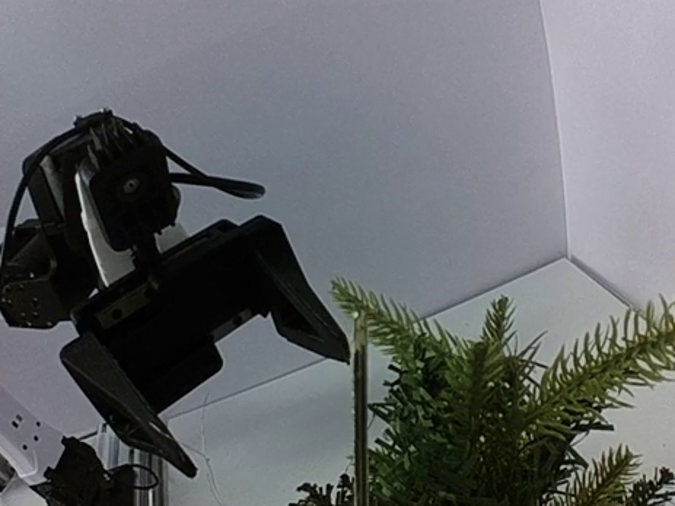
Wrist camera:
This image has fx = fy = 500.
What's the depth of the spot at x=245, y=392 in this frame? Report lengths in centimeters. 74
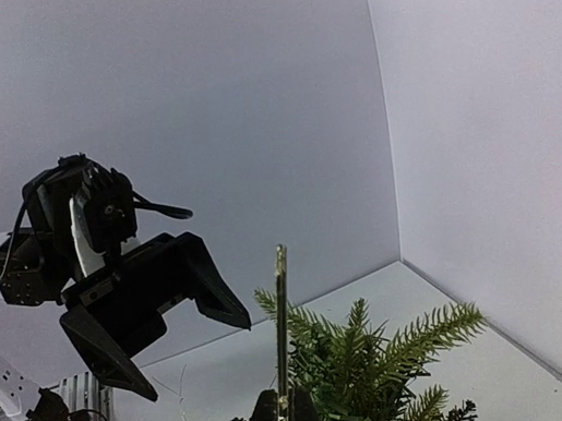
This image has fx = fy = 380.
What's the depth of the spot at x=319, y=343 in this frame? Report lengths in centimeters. 17
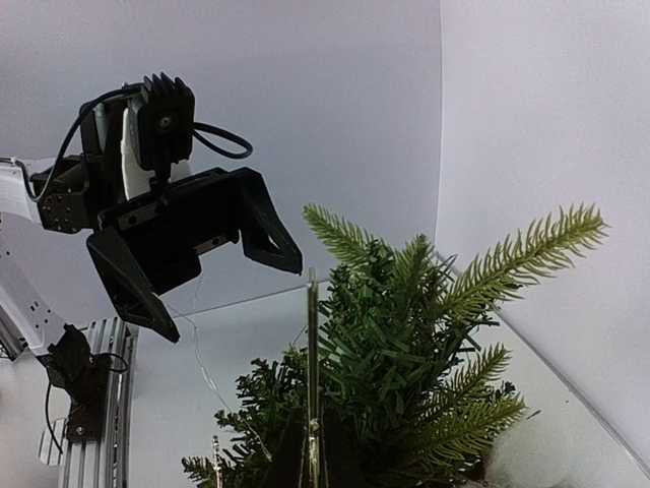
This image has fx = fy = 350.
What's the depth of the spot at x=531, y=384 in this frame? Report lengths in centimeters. 47
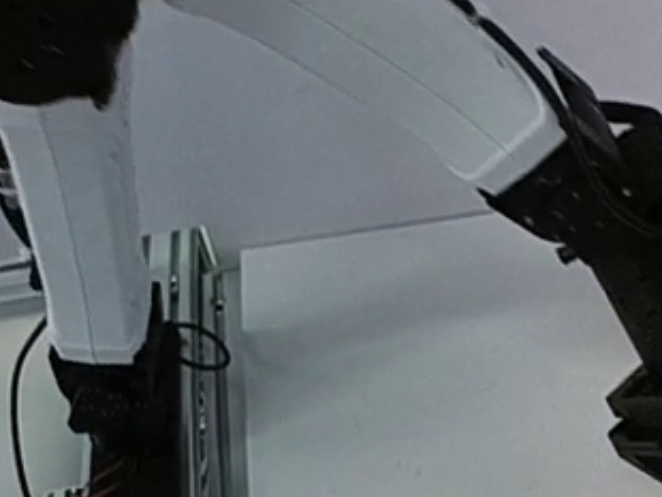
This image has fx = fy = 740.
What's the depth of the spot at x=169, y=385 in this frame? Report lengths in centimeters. 57
